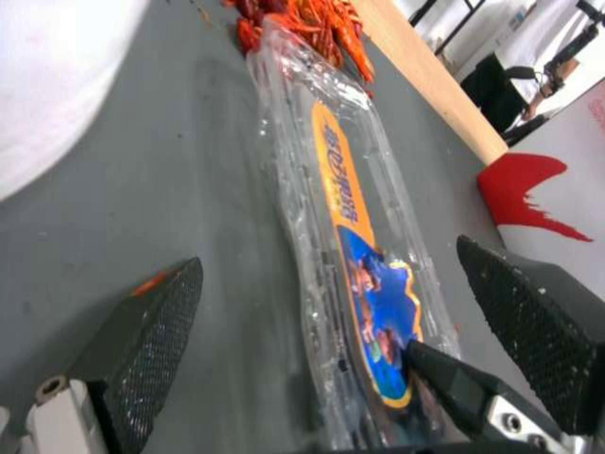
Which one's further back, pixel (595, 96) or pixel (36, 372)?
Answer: Pixel (595, 96).
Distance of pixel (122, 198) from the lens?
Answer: 11.8 cm.
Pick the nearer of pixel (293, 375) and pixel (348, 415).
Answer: Pixel (348, 415).
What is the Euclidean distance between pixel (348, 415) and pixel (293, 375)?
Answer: 3.0 cm.
